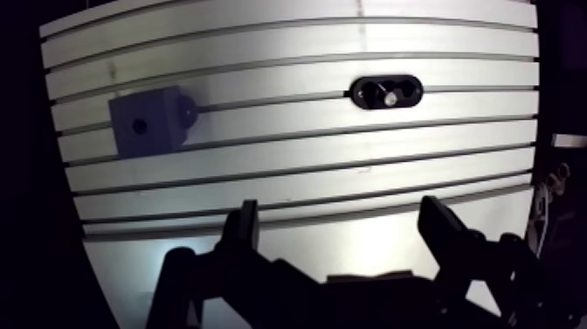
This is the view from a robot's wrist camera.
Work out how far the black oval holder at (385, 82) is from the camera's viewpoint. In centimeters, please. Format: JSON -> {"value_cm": 42.4}
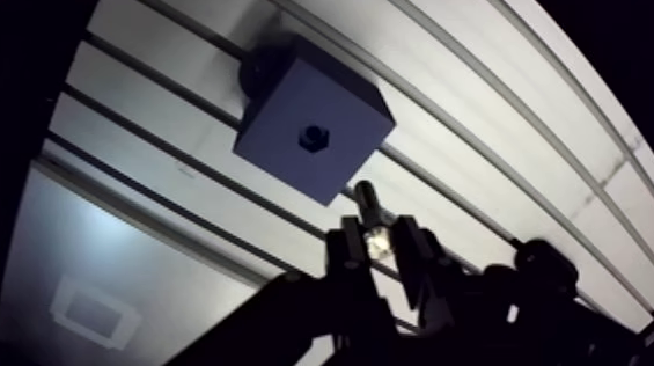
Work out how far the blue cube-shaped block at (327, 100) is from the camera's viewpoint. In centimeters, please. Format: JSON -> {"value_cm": 26.4}
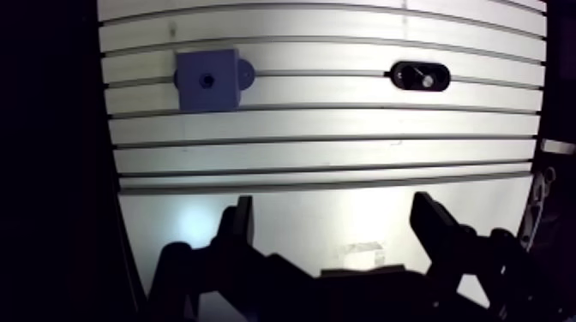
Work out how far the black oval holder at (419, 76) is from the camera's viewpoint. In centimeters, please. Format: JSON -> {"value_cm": 44.2}
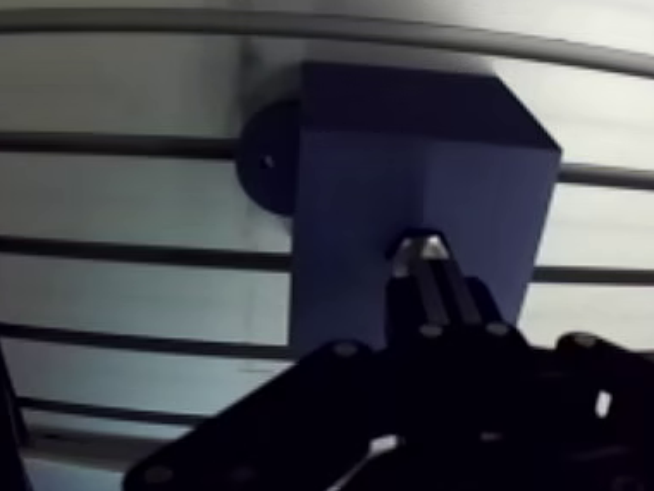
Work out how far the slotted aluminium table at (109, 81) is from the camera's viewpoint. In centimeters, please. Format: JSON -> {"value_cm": 23.4}
